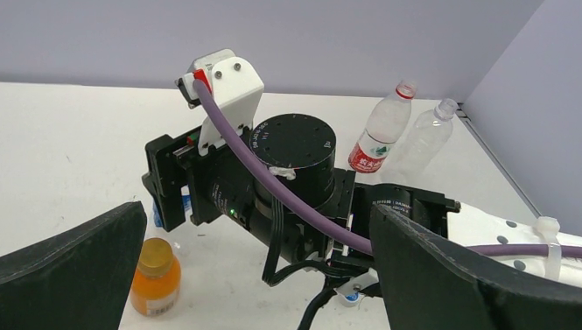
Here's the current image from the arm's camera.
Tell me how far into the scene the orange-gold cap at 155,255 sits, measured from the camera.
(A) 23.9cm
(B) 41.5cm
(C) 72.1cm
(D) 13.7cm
(B)
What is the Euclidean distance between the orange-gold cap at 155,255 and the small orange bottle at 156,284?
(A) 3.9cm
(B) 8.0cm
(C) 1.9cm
(A)
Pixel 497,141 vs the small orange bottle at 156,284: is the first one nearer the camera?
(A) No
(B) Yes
(A)
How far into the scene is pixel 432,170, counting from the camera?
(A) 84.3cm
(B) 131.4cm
(A)
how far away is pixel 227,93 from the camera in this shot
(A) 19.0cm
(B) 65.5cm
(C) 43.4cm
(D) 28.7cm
(D)
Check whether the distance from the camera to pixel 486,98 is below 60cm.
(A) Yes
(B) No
(B)
